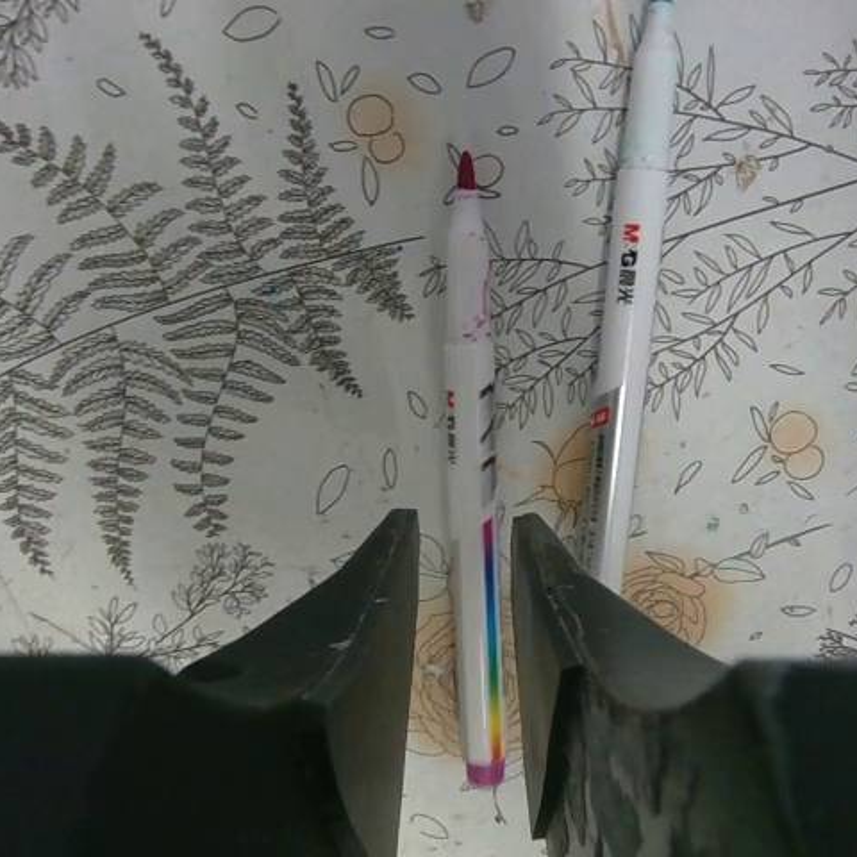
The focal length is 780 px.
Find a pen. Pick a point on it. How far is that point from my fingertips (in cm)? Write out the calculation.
Where the fingertips would meet: at (465, 532), depth ≈ 14.9 cm
Pen: at (470, 349), depth ≈ 15.7 cm
Ahead = object depth − fingertip depth = 15.7 − 14.9 = 0.8 cm
Right of the fingertips ≈ 0.1 cm
Down from the fingertips ≈ -3.6 cm
Total distance = √(ahead² + right² + down²) = √(0.8² + 0.1² + (-3.6)²) = 3.7 cm
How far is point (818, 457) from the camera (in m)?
0.169
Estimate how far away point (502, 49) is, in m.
0.146
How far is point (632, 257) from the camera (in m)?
0.148
